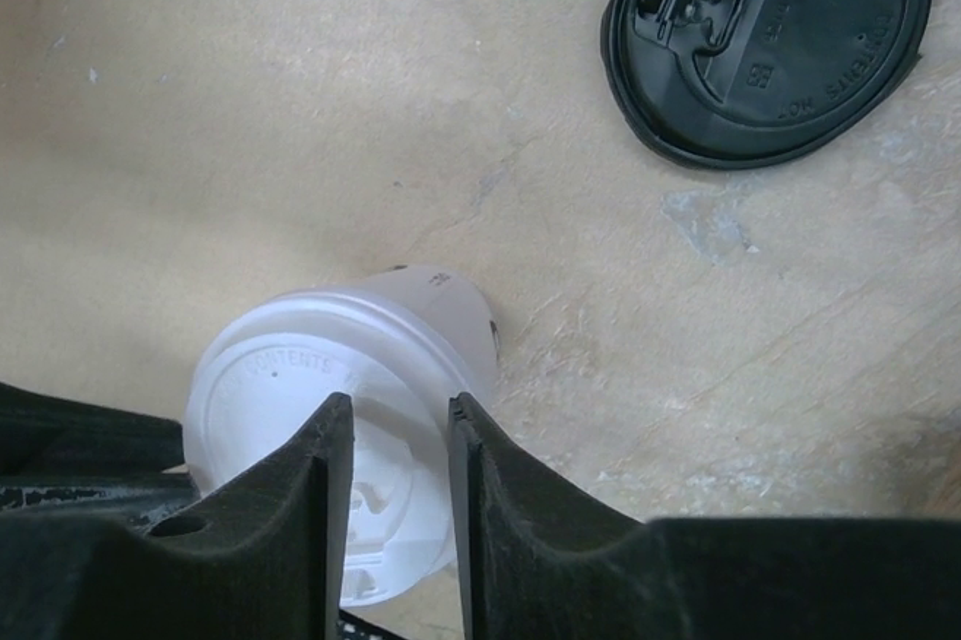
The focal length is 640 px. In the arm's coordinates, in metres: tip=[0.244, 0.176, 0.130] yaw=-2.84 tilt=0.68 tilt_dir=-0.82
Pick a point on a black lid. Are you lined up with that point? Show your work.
Black lid: at (752, 62)
Spot straight below the gripper: (400, 402)
Gap right in the picture ≈ 0.078 m
Gap up in the picture ≈ 0.083 m
Picture right, in the arm's axes = (cos(yaw), sin(yaw)) = (cos(-2.84), sin(-2.84)) = (-0.955, -0.297)
Picture up, in the arm's axes = (-sin(yaw), cos(yaw)) = (0.297, -0.955)
Move = gap right × picture right + gap up × picture up = 0.078 × (-0.955, -0.297) + 0.083 × (0.297, -0.955) = (-0.050, -0.102) m
Target = tip + move = (0.244, 0.176) + (-0.050, -0.102) = (0.194, 0.074) m
Length of the move = √((-0.050)² + (-0.102)²) = 0.114 m
Lined up (within 0.02 m)? 0.114 ≥ 0.02, so no
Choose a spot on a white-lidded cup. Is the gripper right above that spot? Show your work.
White-lidded cup: at (387, 339)
Spot straight below the gripper: (400, 402)
Gap right in the picture ≈ -0.005 m
Gap up in the picture ≈ 0.014 m
Picture right, in the arm's axes = (cos(yaw), sin(yaw)) = (cos(-2.84), sin(-2.84)) = (-0.955, -0.297)
Picture up, in the arm's axes = (-sin(yaw), cos(yaw)) = (0.297, -0.955)
Move = gap right × picture right + gap up × picture up = -0.005 × (-0.955, -0.297) + 0.014 × (0.297, -0.955) = (0.009, -0.012) m
Target = tip + move = (0.244, 0.176) + (0.009, -0.012) = (0.253, 0.164) m
Length of the move = √(0.009² + (-0.012)²) = 0.015 m
Lined up (within 0.02 m)? 0.015 < 0.02, so yes
